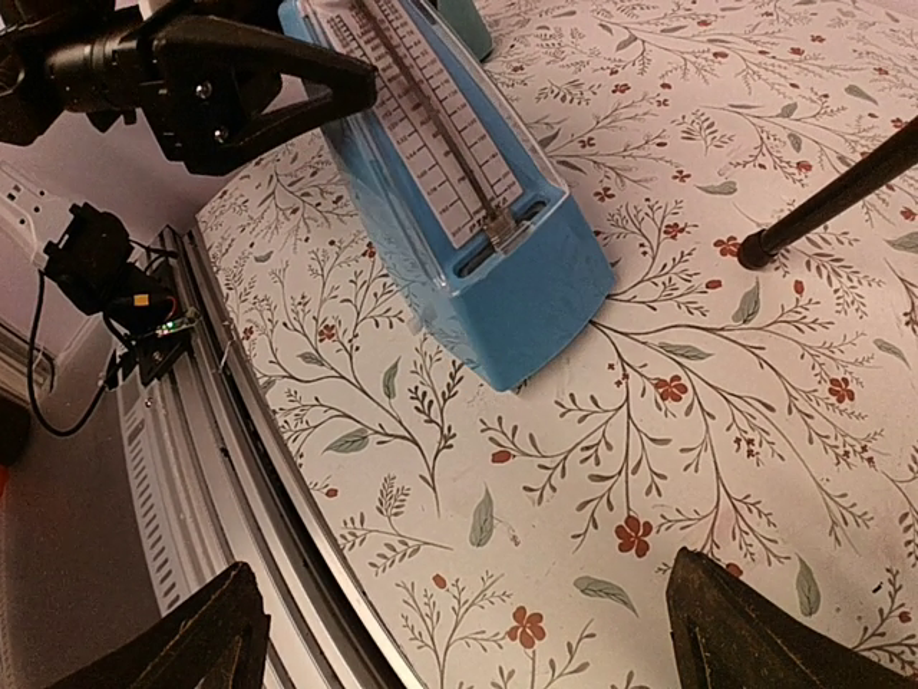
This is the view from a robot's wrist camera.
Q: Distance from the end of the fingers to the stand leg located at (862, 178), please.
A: The stand leg located at (862, 178) lies roughly 189 millimetres from the fingertips.
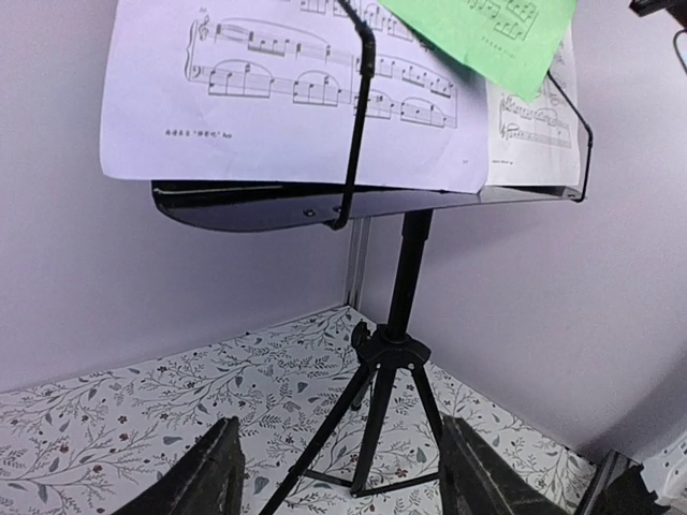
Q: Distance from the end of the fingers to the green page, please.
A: The green page lies roughly 212 millimetres from the fingertips.
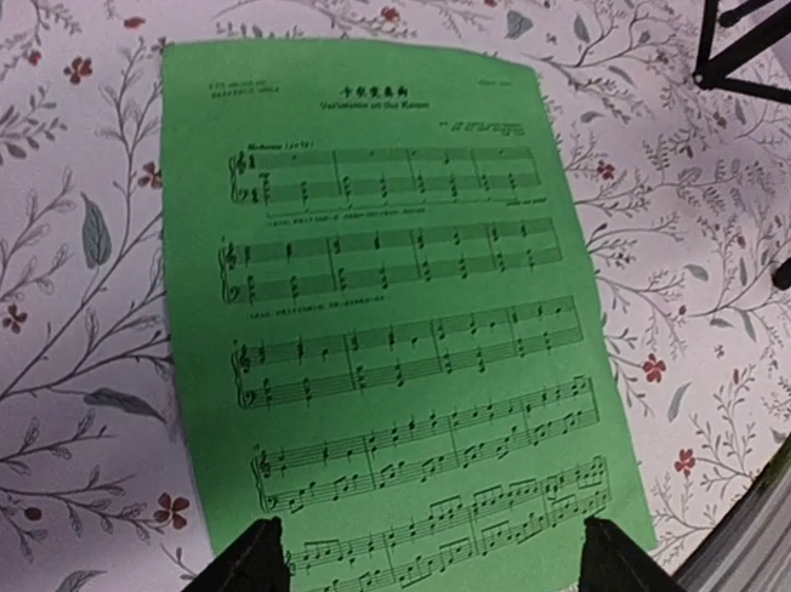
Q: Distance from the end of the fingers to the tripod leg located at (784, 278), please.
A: The tripod leg located at (784, 278) lies roughly 370 millimetres from the fingertips.
